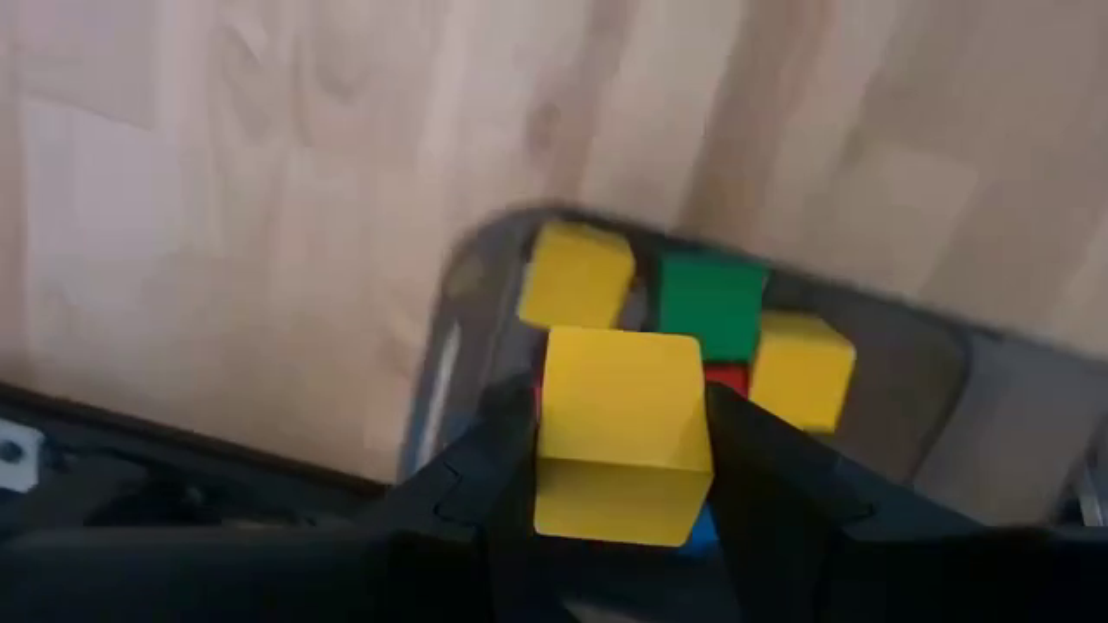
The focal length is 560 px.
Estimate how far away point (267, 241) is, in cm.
21.0
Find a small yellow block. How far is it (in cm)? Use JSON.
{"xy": [805, 355], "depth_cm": 17.5}
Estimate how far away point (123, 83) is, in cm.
19.4
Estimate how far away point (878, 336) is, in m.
0.210
